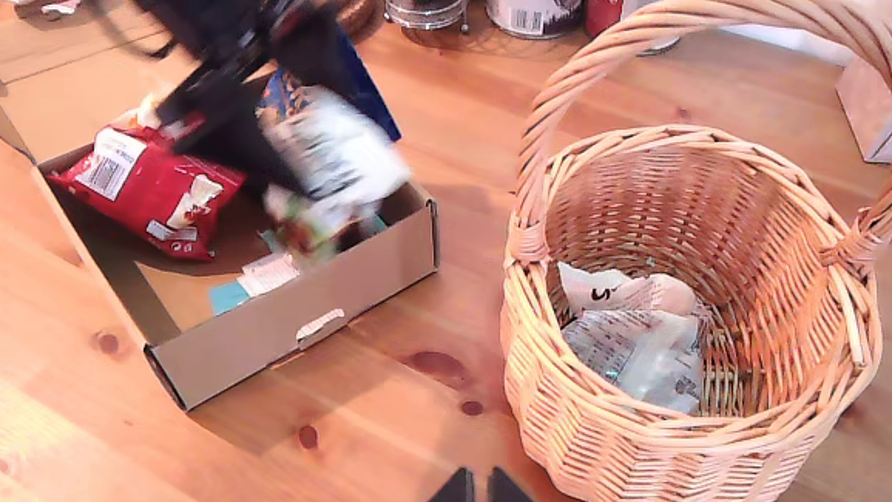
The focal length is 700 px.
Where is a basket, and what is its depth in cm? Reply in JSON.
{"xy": [696, 204], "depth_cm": 43.5}
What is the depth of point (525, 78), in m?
0.658
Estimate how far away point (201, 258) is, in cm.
50.8
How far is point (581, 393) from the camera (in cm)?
31.1
